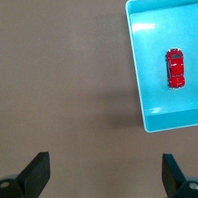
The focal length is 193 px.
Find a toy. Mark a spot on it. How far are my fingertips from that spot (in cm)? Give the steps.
Where the fingertips would meet: pixel (107, 158), depth ≈ 16.4 cm
Toy: pixel (175, 69), depth ≈ 51.4 cm
Forward = object depth − fingertip depth = 51.4 − 16.4 = 35.0 cm
Right of the fingertips ≈ 16.0 cm
Down from the fingertips ≈ -11.0 cm
Straight-line distance = √(forward² + right² + down²) = √(35.0² + 16.0² + (-11.0)²) = 40.0 cm
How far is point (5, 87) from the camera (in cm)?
57.4
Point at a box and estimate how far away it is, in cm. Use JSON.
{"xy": [137, 77], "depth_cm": 46.8}
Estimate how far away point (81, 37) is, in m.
0.543
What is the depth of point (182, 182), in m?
0.113
